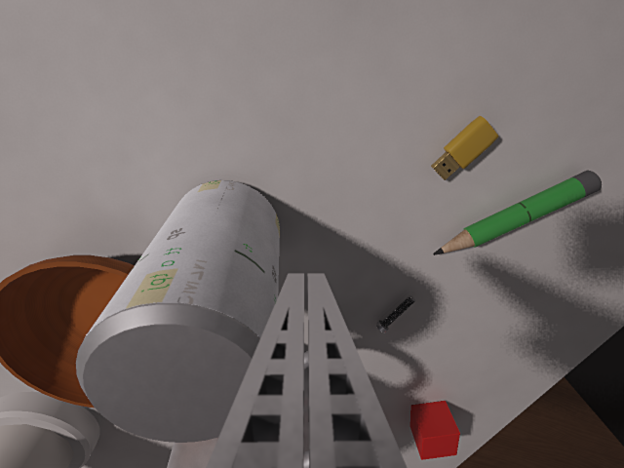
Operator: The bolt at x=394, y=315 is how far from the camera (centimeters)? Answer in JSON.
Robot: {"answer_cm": 26.0}
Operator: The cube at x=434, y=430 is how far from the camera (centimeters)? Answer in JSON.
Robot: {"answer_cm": 29.8}
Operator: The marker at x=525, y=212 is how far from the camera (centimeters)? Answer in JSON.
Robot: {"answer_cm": 21.9}
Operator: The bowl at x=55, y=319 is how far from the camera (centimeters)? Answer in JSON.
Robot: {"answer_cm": 23.9}
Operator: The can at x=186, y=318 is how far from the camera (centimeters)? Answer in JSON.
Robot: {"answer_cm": 10.4}
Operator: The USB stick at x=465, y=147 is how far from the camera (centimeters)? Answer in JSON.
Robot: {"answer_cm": 20.0}
